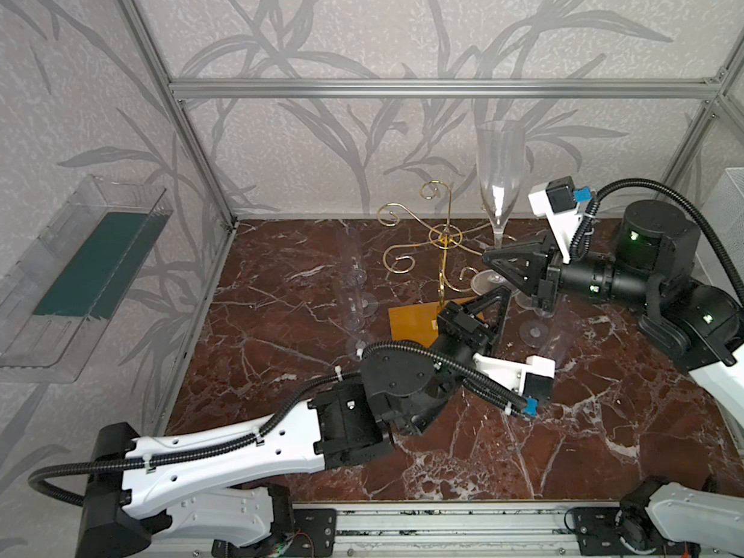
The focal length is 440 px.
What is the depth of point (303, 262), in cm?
114.2
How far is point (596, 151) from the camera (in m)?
1.13
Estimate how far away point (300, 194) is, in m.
1.22
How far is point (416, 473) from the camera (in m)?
0.82
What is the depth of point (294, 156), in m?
1.13
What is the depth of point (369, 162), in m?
1.15
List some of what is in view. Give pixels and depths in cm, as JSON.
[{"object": "aluminium frame crossbar", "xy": [692, 87], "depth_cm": 96.0}]
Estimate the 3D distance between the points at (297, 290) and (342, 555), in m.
0.57
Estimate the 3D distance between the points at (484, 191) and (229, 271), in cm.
82.9
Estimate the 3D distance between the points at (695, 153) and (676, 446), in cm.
68.3
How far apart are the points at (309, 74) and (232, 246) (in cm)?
49.7
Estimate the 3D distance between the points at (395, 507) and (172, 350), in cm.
61.5
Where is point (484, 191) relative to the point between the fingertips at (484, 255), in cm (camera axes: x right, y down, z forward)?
-0.8, -7.7, -5.1
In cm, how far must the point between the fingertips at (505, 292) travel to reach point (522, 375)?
11.7
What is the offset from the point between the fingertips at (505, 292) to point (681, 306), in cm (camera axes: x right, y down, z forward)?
15.4, 0.4, -12.1
